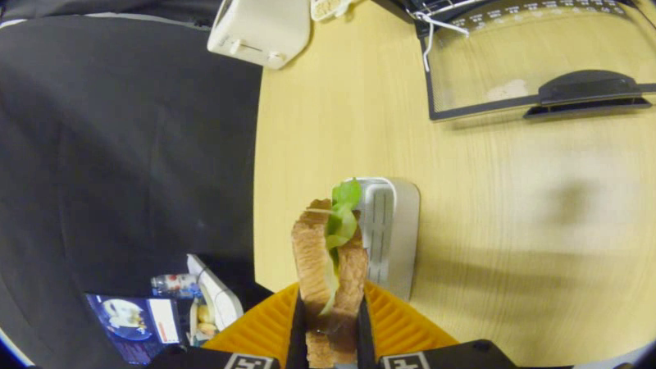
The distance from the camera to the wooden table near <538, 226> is 148 mm.
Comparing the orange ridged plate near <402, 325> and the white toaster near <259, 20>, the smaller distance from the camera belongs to the orange ridged plate.
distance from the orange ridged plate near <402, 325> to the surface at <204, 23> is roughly 969 mm
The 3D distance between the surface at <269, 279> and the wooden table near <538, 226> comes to 435 mm.
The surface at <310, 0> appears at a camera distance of 397 mm.
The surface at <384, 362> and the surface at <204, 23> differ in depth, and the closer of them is the surface at <384, 362>.
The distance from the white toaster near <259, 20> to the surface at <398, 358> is 460 mm.
